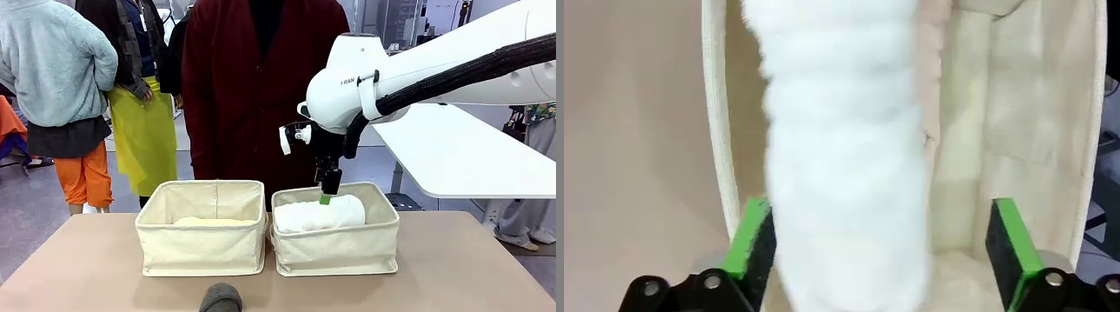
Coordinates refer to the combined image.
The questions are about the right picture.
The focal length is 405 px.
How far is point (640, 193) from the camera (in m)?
0.303
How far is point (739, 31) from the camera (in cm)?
28.1
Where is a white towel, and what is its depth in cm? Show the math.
Location: (845, 151)
Edge pixels: (768, 139), (921, 126)
Size in pixels = sqrt((921 - 768)^2 + (139 - 126)^2) = 154 px
Actual size ≈ 6.9 cm
Depth = focal length * actual size / size in pixels = 405 * 6.9 / 154 = 18.1 cm
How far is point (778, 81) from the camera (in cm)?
16.4
